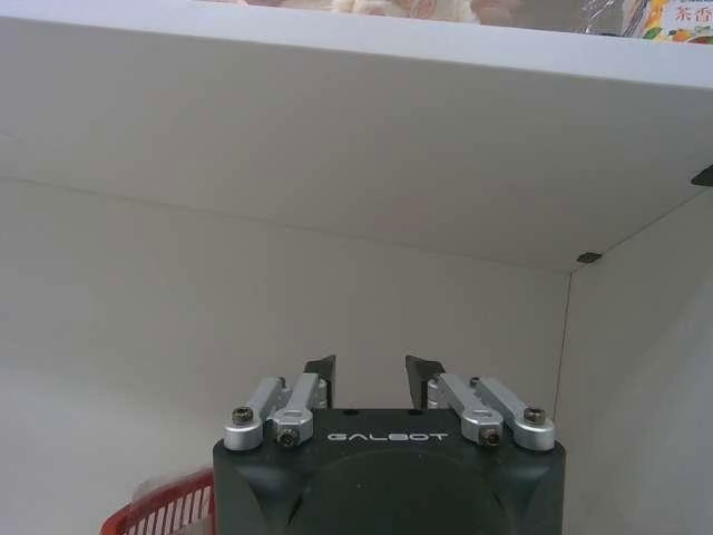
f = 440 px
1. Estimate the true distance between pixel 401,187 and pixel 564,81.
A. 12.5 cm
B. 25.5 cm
A
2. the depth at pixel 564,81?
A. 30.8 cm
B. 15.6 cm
B
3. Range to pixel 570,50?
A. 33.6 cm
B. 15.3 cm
B
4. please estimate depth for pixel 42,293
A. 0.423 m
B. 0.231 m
A
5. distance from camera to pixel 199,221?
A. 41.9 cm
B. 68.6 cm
A
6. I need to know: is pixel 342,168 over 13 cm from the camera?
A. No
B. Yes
B
